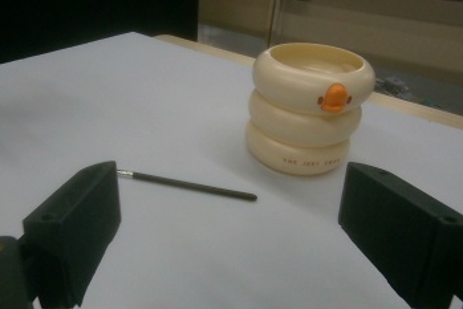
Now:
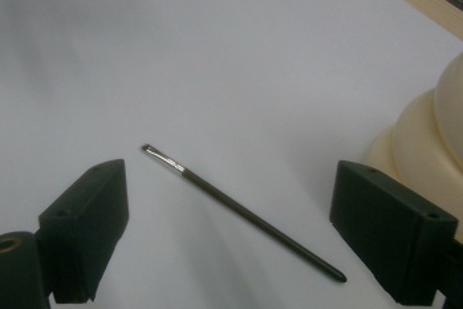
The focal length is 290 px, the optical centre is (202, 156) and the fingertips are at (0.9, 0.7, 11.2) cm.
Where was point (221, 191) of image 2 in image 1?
[163, 178]
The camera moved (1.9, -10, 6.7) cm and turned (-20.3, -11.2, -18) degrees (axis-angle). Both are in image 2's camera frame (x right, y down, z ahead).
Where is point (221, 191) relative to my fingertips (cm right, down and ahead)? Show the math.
Same point in image 1: (163, 178)
Lens distortion: small
With the camera's turn undone = (163, 178) rotated by (20.3, 11.2, 18) degrees = (231, 70)
Shift in y = 70 − 191 = -121 px
Pixels from centre = 70 − 156 = -86 px
Depth = (focal length × move down − pixels from centre × move ahead) / shift = (290 × (-10) − (-86) × 6.7) / (-121) = (-2900 − (-576.2)) / (-121) = -2323.8 / (-121) = 19.2 cm
Right of the camera = (x − centre x) × depth / focal length = (221 − 202) × 19.2 / 290 = 1.3 cm
Down from the camera = (y − centre y) × depth / focal length = (191 − 156) × 19.2 / 290 = 2.3 cm
Offset = (right, down, depth) − fingertips = (1.3, 2.3, 19.2) − (0.9, 0.7, 11.2) = (0.4, 1.6, 8.0) cm
If I closed now, would that point be between the fingertips? no
